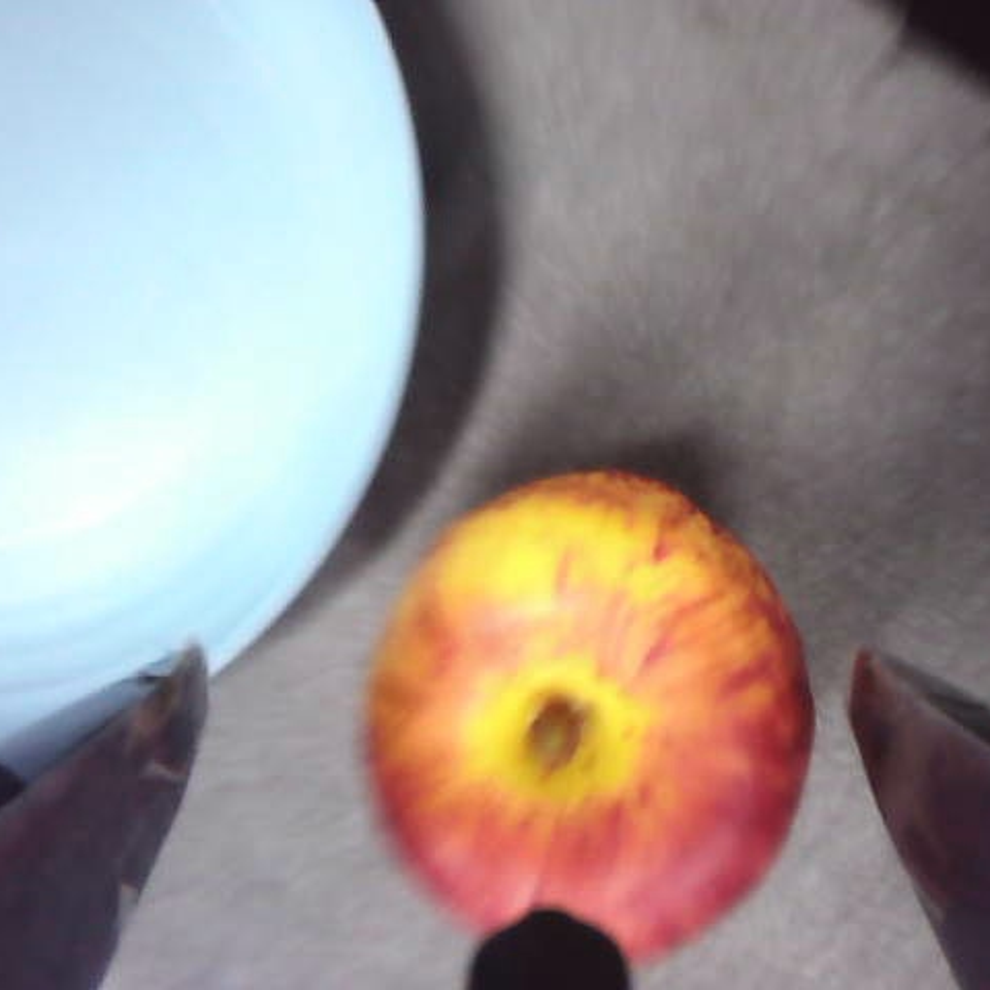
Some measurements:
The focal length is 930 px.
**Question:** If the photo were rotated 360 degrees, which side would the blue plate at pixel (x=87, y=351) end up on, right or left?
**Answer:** Left.

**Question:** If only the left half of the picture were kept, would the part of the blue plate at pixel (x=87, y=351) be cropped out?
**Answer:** No.

